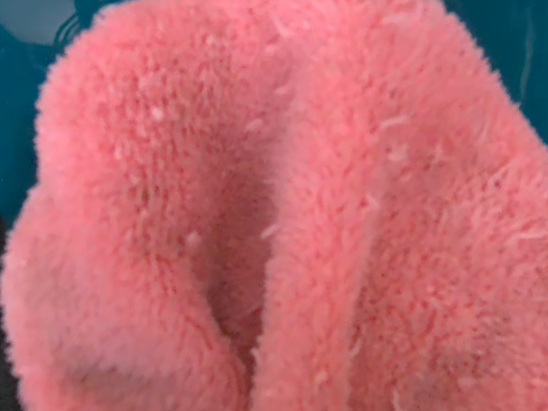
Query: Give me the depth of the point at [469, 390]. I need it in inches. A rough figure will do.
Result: It's 3 in away.
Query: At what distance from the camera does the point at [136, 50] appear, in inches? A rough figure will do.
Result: It's about 3 in away.
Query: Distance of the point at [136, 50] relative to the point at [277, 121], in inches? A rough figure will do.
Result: About 1 in.
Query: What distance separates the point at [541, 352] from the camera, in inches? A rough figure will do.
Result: Roughly 3 in.
